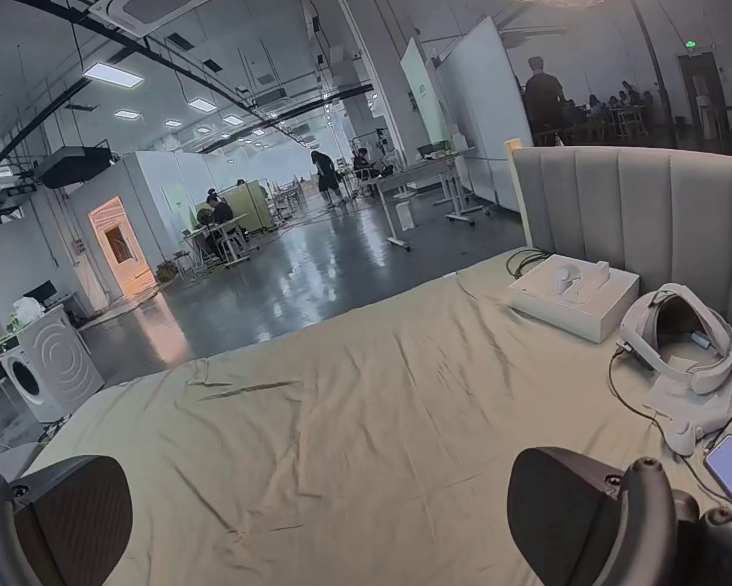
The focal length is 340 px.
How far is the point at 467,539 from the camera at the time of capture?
1.228 feet

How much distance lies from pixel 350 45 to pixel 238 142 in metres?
3.175

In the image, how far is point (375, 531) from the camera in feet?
1.385

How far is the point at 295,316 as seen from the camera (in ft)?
8.774

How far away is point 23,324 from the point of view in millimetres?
1696

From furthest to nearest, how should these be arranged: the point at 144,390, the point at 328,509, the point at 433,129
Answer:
the point at 433,129 > the point at 144,390 > the point at 328,509

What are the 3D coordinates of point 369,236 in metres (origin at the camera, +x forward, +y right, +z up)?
(4.273, 0.056, 0.708)

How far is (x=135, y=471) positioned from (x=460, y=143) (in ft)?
12.868

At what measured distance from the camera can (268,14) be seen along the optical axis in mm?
5348

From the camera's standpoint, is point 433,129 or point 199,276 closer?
point 433,129

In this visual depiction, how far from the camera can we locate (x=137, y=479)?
0.609 meters

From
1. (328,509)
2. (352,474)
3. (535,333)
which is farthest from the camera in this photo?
(535,333)

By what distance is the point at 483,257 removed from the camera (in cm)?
252.5

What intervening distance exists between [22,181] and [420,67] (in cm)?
762.8

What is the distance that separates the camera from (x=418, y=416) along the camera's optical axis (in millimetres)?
629

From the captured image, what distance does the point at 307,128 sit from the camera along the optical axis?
21.980 ft

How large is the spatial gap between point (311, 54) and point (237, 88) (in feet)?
6.039

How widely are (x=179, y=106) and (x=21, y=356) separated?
21.552 ft

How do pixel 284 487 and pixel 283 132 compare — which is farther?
pixel 283 132

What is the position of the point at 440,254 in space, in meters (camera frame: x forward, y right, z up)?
(2.904, 0.647, 0.327)

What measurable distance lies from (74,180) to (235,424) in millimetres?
7866

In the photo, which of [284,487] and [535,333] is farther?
[535,333]

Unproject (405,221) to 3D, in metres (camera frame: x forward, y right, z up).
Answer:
(3.896, 0.471, 0.826)
